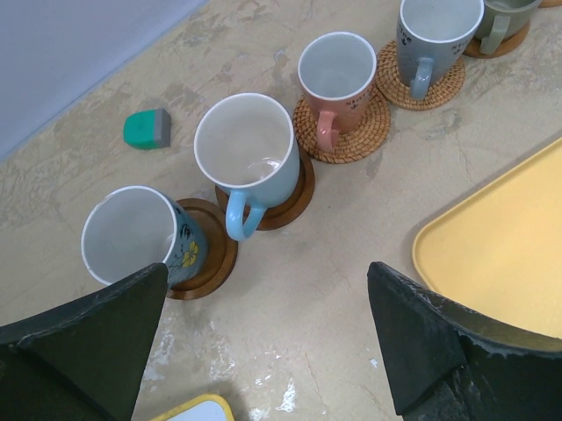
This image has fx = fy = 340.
larger camera distance point x=266, y=268 or point x=212, y=148: point x=266, y=268
point x=541, y=96 or point x=386, y=274 nearer camera: point x=386, y=274
viewer distance to point x=376, y=122: 15 in
depth reading for point x=308, y=117: 15 in
point x=295, y=299 depth (from camera): 13 in
